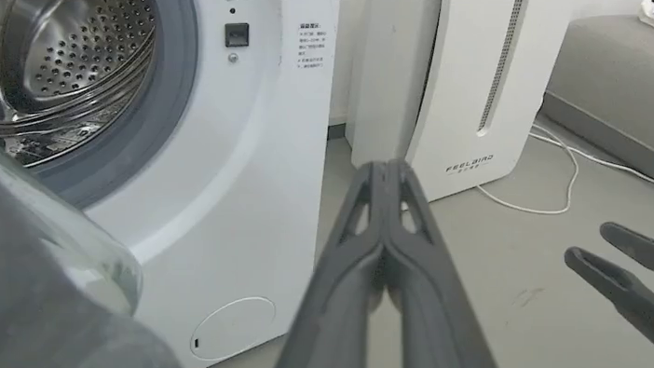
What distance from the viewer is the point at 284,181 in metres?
0.532

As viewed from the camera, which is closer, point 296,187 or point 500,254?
point 296,187

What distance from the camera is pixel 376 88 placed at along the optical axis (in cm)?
91.7

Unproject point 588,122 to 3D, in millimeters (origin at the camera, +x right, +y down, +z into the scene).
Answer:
(784, -183, 1272)

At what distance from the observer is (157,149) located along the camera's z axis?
1.516 ft

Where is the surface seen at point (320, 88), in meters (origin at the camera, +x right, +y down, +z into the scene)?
(-0.007, -0.100, 0.479)

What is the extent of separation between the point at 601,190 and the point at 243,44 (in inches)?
41.62

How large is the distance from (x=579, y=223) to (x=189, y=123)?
0.911 m

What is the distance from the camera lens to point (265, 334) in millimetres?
688

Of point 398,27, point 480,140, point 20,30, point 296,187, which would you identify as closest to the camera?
point 296,187

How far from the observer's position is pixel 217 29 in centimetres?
41.9

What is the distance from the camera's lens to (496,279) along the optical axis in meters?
0.856

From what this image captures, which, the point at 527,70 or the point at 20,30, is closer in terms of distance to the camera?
the point at 20,30

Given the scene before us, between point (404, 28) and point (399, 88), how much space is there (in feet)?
0.384

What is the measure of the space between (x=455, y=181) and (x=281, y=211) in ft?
1.848

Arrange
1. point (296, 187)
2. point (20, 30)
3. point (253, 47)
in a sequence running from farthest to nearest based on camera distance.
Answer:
point (20, 30) > point (296, 187) > point (253, 47)

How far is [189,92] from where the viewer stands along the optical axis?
17.28 inches

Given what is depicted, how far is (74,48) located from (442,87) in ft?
1.907

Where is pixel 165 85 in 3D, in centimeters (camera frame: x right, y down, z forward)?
(-14.4, -8.9, 42.5)

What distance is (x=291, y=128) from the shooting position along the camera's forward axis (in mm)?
494

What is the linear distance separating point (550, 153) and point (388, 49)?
2.228 feet

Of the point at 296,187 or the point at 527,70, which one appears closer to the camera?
the point at 296,187

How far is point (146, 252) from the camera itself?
0.506m
